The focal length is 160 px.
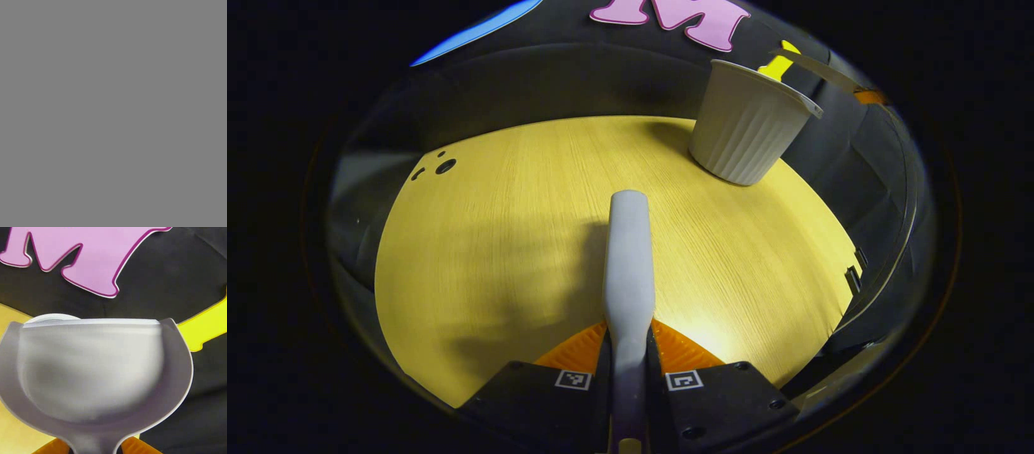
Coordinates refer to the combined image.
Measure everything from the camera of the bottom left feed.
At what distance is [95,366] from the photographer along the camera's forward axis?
0.163m

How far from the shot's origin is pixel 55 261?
12.97 inches

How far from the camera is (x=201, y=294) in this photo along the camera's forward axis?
0.994 feet

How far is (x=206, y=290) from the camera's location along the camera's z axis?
0.942 feet

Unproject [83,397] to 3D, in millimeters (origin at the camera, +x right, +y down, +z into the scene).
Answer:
(-30, 64, 148)

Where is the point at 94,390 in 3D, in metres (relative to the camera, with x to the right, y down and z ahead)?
(-0.019, 0.058, 0.153)

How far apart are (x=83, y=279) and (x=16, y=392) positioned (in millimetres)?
332

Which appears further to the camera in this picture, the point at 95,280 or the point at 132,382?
the point at 95,280

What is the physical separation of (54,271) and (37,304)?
0.173 metres

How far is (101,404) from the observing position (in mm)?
146

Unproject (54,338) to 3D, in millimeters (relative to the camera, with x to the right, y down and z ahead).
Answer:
(-64, -3, 165)

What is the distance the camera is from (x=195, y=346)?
42.5 cm

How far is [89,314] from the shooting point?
468 mm

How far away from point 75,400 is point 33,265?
1.318 feet

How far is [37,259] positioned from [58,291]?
127mm

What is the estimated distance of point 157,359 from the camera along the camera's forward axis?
0.172m

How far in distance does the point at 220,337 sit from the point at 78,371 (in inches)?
15.41

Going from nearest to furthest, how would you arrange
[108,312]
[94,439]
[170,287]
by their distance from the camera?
[94,439] < [170,287] < [108,312]

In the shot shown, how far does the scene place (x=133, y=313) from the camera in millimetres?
417

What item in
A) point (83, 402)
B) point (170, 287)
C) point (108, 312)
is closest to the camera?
point (83, 402)

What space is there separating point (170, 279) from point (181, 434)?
61.4 cm

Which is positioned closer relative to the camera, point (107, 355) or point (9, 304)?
point (107, 355)

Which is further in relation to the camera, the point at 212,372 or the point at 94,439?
the point at 212,372
